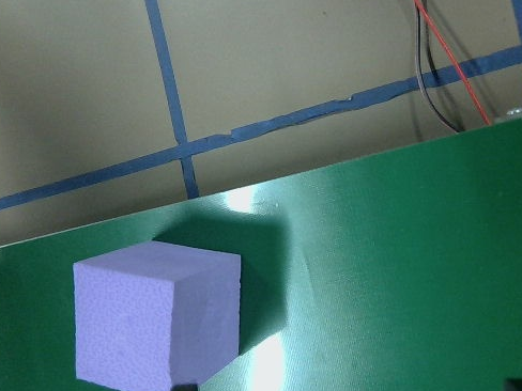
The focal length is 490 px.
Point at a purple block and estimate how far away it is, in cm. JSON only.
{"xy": [153, 322], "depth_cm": 23.1}
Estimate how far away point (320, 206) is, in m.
0.25
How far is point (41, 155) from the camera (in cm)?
41.3
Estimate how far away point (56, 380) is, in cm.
33.2
